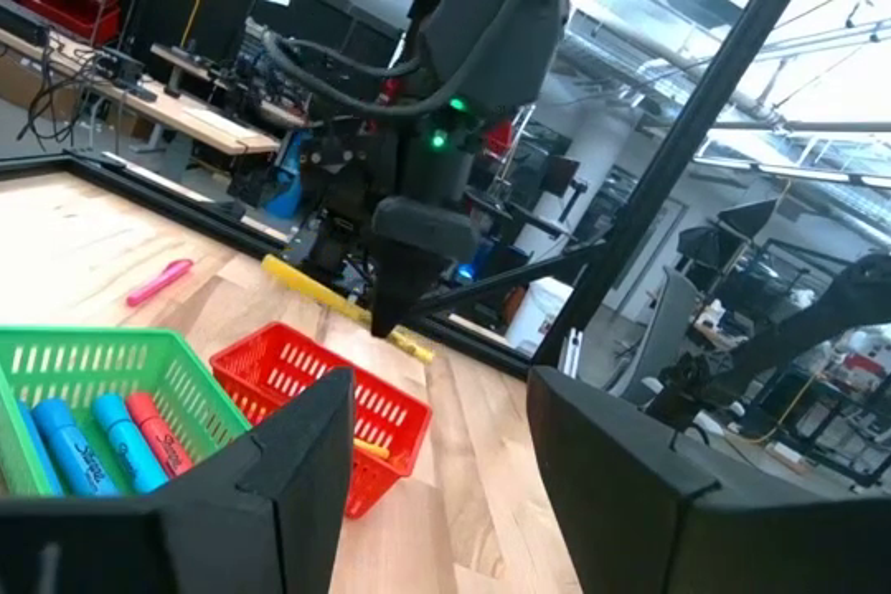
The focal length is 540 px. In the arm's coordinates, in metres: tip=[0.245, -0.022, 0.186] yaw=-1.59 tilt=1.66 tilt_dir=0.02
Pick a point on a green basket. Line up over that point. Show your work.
Green basket: pixel (114, 353)
Where the gripper would land: below the image
Offset right in the image: about -0.133 m
Offset up in the image: about 0.213 m
Image right, in the arm's axes = (cos(yaw), sin(yaw)) = (cos(-1.59), sin(-1.59)) = (-0.019, -1.000)
Image up, in the arm's axes = (-sin(yaw), cos(yaw)) = (1.000, -0.019)
Move = offset right * image right + offset up * image up = -0.133 * (-0.019, -1.000) + 0.213 * (1.000, -0.019) = (0.216, 0.129) m
Target = tip + move = (0.245, -0.022) + (0.216, 0.129) = (0.461, 0.107) m
Distance to move = sqrt(0.216^2 + 0.129^2) = 0.252 m
Already lined up (within 0.02 m)? 0.252 >= 0.02, so no
